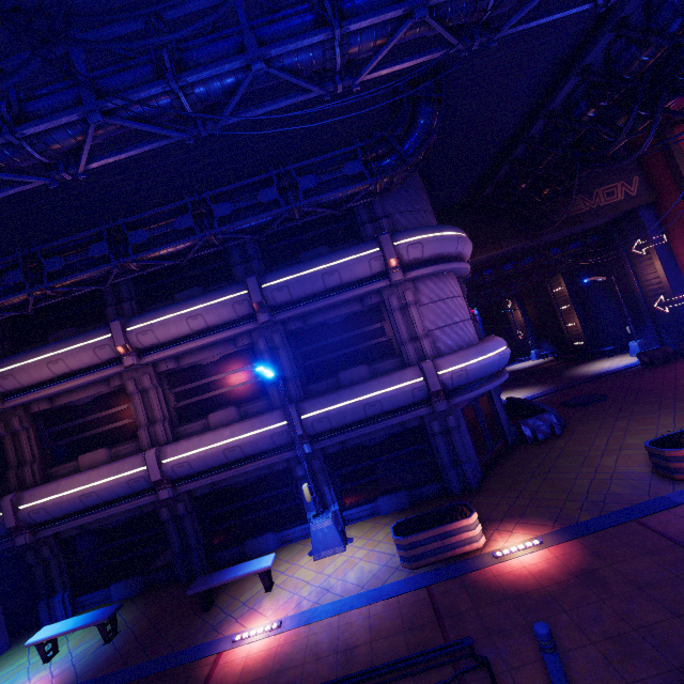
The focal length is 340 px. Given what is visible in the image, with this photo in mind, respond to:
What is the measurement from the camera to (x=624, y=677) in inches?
190

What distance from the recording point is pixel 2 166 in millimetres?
5512

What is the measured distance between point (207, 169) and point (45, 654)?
14982 mm

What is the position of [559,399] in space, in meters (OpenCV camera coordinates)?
(12.31, 3.24, 19.36)

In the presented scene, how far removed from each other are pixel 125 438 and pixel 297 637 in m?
9.36

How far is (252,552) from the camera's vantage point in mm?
12078

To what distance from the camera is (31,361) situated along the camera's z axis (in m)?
11.9

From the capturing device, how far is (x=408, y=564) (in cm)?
855

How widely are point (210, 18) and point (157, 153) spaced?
257 inches

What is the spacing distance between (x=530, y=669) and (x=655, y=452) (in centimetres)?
689

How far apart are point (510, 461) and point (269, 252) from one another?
1230 centimetres

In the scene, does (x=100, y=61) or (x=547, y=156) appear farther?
(x=547, y=156)

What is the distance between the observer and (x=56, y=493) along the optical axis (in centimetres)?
1152

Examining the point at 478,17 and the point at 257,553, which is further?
the point at 257,553

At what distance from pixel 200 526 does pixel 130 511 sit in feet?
8.70

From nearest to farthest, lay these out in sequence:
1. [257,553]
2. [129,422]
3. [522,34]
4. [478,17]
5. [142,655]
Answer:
1. [478,17]
2. [142,655]
3. [522,34]
4. [257,553]
5. [129,422]

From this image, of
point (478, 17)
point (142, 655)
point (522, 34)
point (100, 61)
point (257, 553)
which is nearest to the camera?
point (478, 17)

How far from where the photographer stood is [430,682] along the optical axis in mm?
5633

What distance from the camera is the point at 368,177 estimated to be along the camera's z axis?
954cm

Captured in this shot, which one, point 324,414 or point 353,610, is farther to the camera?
point 324,414

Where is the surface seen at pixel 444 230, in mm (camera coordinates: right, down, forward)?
(3740, -4092, 12531)

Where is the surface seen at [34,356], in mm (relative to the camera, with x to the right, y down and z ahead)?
(-10683, 502, 11891)

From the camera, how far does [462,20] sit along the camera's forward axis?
18.3 feet
